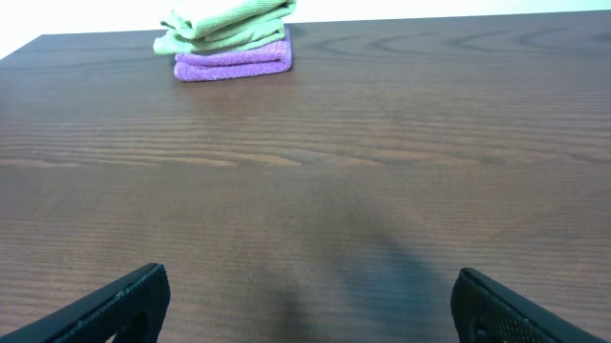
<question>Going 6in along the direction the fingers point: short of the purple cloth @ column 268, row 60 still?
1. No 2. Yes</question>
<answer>2. Yes</answer>
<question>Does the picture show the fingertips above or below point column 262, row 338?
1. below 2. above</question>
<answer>2. above</answer>
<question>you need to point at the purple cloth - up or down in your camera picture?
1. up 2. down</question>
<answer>1. up</answer>
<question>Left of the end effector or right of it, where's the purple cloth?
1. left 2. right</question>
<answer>1. left</answer>
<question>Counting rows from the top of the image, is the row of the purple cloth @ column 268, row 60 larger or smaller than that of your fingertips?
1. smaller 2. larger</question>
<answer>1. smaller</answer>
